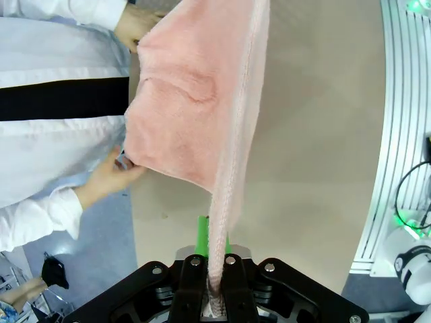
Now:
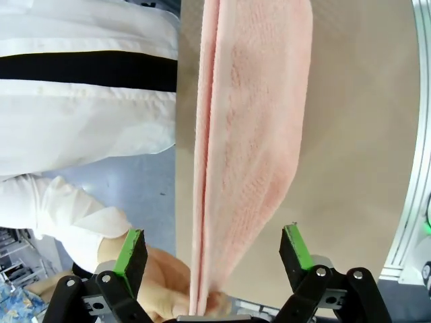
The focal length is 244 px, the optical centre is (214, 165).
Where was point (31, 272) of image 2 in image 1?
[3, 280]
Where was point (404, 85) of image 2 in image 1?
[369, 76]
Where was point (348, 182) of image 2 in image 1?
[311, 177]
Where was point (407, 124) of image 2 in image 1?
[372, 116]
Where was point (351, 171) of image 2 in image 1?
[313, 166]
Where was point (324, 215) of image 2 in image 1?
[287, 212]
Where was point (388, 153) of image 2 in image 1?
[352, 146]
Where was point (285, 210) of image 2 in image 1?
[246, 208]
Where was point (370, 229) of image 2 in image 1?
[337, 224]
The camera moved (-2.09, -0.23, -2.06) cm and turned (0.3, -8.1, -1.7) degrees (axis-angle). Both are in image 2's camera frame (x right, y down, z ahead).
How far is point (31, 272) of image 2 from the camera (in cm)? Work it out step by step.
Match in image 1: (3, 280)
Lens distortion: too large to triangulate
Estimated depth: about 353.8 cm
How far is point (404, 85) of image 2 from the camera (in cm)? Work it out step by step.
Match in image 1: (369, 76)
Lens distortion: too large to triangulate
Estimated depth: about 39.2 cm
